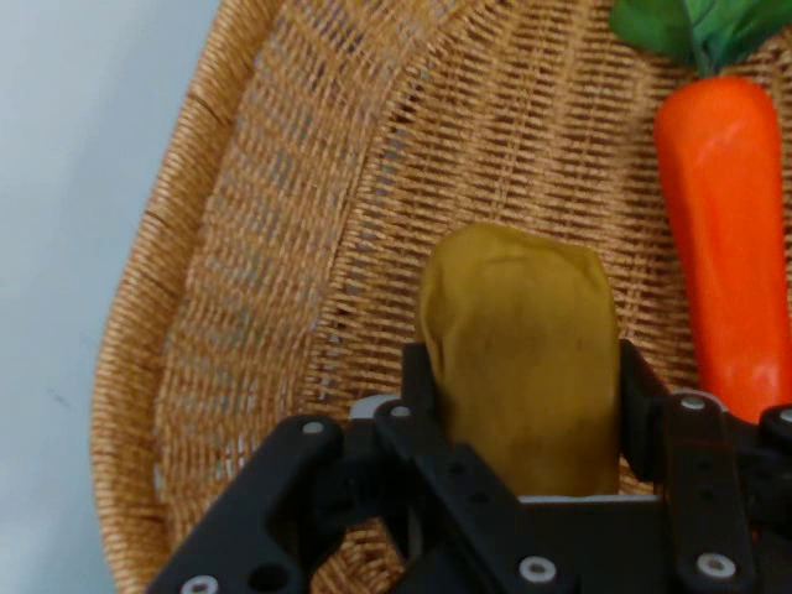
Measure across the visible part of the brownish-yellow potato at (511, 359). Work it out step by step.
True span ≈ 4.3 cm
Opposite edges: (431, 359), (619, 359)
Span in the image = 619 - 431 = 188 px
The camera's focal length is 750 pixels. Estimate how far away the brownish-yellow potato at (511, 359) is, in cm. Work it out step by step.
Depth = focal length * true span / span in the image = 750 * 4.3 / 188 = 17.2 cm
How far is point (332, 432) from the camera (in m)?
0.141
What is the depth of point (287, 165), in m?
0.304
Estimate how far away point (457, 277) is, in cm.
18.0
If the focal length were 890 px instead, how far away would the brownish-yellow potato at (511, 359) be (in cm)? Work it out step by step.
Depth = focal length * true span / span in the image = 890 * 4.3 / 188 = 20.4 cm
